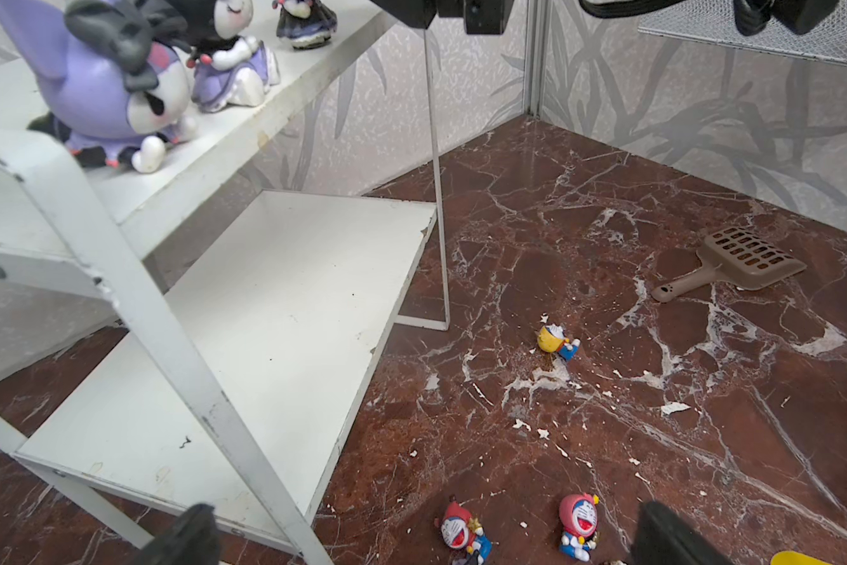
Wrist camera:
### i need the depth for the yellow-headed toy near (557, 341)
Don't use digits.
eighteen inches

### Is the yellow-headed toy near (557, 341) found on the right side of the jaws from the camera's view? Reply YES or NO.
YES

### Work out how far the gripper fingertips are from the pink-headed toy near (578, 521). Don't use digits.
twelve inches

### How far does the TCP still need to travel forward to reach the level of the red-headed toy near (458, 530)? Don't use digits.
six inches

